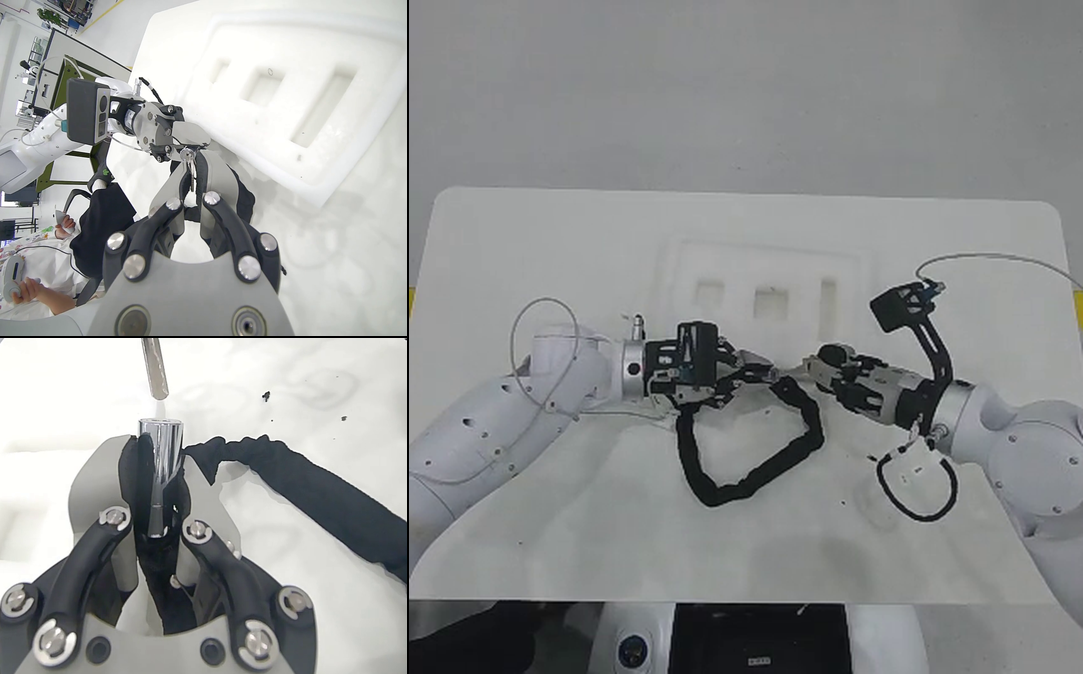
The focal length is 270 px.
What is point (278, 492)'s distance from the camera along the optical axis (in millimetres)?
217

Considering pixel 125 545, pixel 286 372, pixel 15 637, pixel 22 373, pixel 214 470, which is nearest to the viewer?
pixel 15 637

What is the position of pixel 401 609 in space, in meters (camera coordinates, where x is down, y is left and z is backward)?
(0.060, -0.115, -0.180)

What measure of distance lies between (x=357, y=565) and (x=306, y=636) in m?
0.138

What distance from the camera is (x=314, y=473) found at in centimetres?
21.2

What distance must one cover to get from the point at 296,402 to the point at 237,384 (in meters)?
0.066

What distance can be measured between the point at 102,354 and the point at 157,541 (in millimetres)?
348

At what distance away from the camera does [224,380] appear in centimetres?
29.8

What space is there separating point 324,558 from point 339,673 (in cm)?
6.4

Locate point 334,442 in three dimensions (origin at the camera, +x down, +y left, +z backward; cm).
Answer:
(-5.6, -11.4, -24.6)

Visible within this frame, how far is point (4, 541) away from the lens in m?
0.187

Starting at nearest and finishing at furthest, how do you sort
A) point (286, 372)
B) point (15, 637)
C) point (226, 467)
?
point (15, 637) < point (226, 467) < point (286, 372)

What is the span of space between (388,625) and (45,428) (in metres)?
0.293

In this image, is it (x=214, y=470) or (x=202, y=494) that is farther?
(x=214, y=470)

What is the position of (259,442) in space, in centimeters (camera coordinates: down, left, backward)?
(-5.3, -4.6, -22.8)

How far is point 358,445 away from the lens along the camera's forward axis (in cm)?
24.2

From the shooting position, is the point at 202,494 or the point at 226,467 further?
the point at 226,467

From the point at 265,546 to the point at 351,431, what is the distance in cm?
14.0

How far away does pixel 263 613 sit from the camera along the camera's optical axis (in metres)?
0.074

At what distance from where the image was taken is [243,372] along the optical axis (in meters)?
0.303

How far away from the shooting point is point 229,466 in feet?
0.773

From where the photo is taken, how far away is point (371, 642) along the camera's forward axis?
0.172 m

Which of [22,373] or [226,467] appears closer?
[226,467]
